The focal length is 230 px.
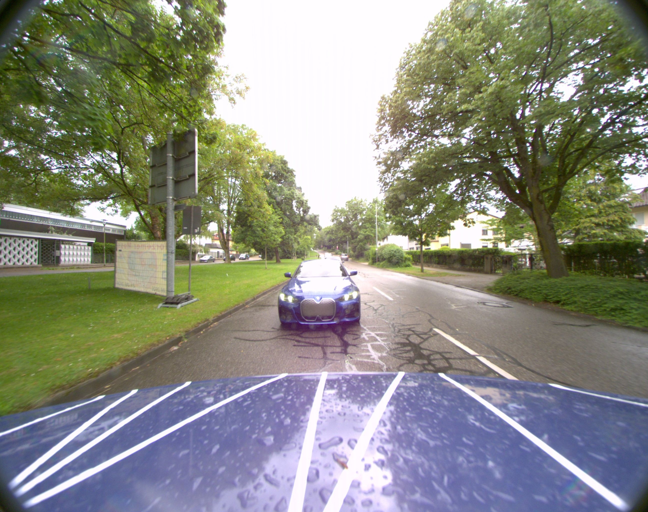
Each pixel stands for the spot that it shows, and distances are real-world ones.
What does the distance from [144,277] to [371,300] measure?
7.75 m

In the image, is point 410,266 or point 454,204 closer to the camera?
point 454,204

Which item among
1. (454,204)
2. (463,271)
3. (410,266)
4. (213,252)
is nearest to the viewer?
(454,204)

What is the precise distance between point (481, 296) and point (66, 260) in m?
36.2

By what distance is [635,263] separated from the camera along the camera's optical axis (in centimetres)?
878

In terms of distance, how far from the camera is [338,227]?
48.9 m

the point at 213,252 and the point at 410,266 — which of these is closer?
the point at 410,266

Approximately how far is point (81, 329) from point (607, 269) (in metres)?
18.0

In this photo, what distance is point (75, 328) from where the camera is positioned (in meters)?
4.68

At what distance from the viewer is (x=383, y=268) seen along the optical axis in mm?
25590

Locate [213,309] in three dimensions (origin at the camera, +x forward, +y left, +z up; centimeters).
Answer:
(672, 329, -149)

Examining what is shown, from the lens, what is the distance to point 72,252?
79.1 feet

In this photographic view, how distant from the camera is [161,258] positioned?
7145 millimetres

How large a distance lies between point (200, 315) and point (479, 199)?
16.0m

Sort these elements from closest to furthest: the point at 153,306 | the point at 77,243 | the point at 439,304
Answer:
the point at 153,306 → the point at 439,304 → the point at 77,243

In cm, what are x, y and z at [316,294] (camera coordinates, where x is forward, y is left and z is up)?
(499, 18, -79)

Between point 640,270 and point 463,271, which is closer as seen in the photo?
point 640,270

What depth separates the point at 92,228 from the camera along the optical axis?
3227cm

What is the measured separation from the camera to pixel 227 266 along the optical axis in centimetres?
2618

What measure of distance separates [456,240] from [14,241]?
5610 centimetres

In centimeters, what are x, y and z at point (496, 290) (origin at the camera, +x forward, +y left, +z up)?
(953, -716, -135)

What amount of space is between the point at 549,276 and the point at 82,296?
16.0 m

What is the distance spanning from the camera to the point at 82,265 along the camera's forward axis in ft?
81.8
